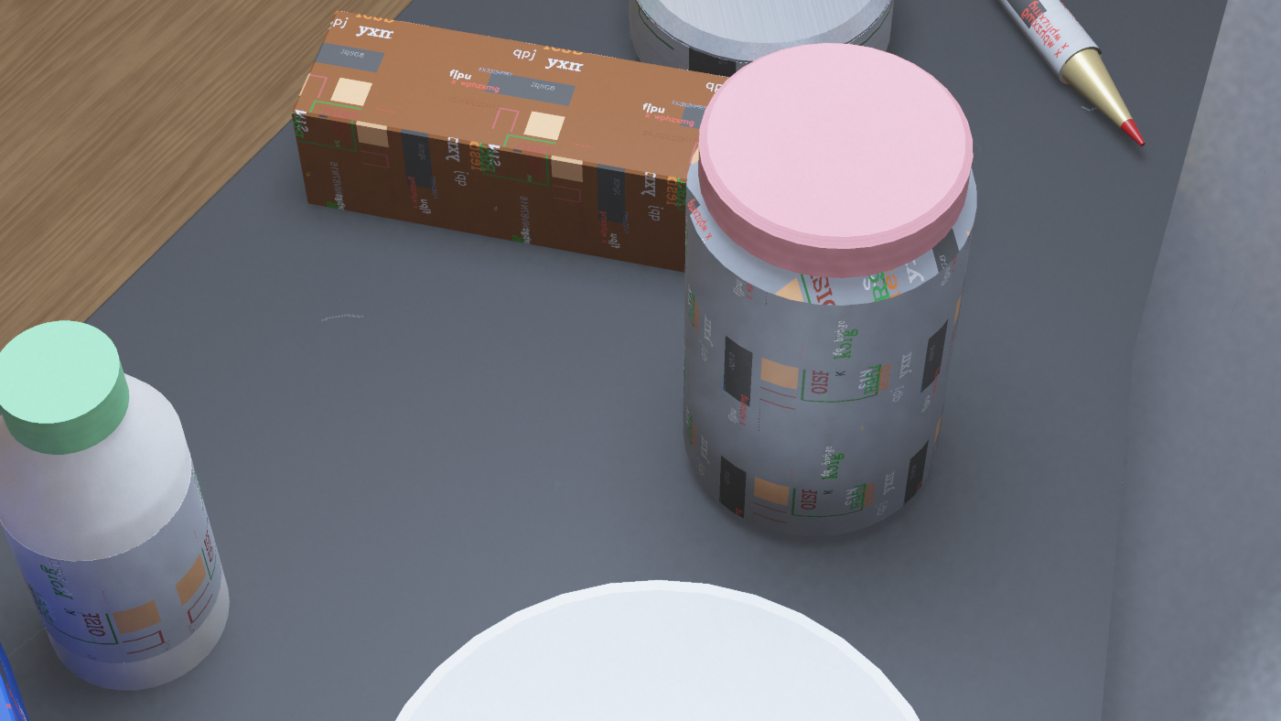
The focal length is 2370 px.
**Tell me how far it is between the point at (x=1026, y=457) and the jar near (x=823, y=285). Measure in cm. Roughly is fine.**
Close to 13 cm.

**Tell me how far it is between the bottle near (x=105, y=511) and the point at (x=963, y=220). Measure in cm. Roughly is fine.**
Close to 22 cm.

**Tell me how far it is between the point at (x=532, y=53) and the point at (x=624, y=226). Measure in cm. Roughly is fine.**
Close to 6 cm.

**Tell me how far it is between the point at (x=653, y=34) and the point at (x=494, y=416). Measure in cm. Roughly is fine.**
Close to 14 cm.

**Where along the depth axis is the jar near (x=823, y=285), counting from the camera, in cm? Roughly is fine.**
Approximately 57 cm.

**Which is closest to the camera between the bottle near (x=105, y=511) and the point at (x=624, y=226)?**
That would be the bottle near (x=105, y=511).

